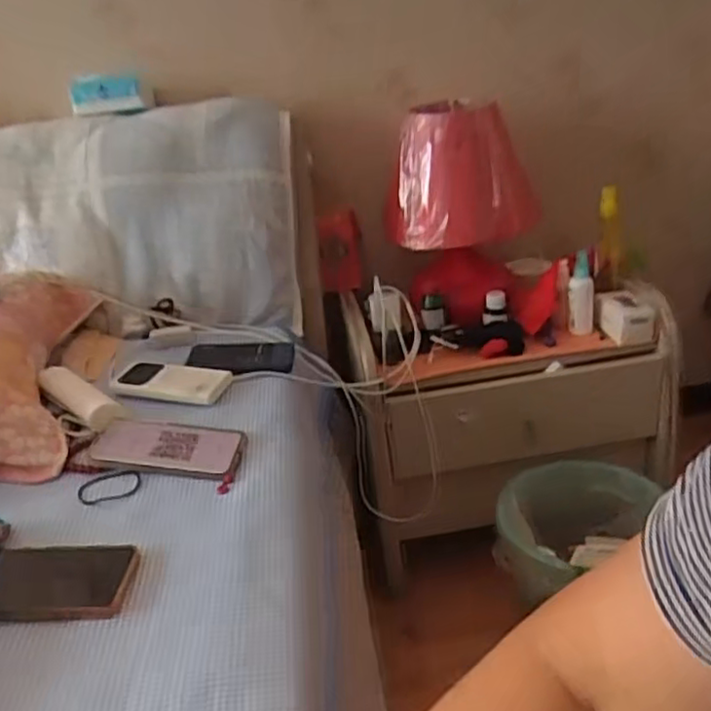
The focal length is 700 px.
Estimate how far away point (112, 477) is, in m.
0.739
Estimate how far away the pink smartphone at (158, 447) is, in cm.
77.7
